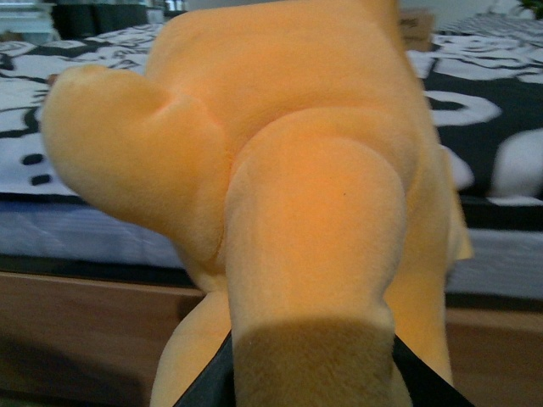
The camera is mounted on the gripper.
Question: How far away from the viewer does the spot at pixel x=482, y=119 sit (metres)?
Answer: approx. 0.255 metres

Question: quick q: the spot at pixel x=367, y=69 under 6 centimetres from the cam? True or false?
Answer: false

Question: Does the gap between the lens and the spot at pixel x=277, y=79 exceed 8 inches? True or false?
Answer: false

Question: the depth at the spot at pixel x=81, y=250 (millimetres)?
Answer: approx. 277 millimetres

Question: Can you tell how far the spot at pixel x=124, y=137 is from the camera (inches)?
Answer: approx. 3.2 inches

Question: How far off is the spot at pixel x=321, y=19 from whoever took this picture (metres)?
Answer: approx. 0.107 metres

